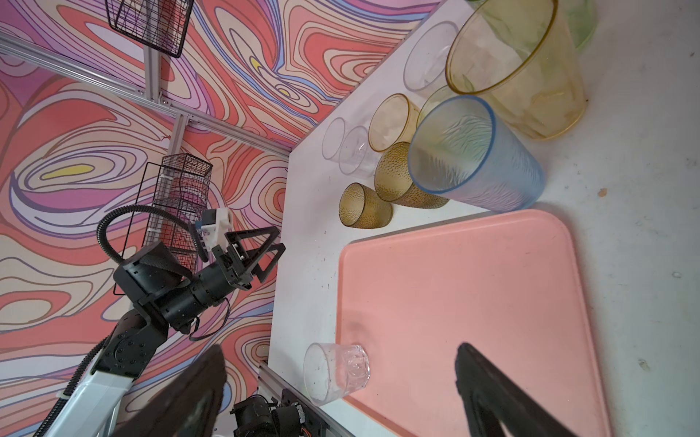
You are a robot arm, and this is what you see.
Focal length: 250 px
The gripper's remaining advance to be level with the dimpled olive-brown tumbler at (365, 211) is three hundred one millimetres.
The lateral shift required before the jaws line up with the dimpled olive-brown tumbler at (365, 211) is forty-two millimetres right.
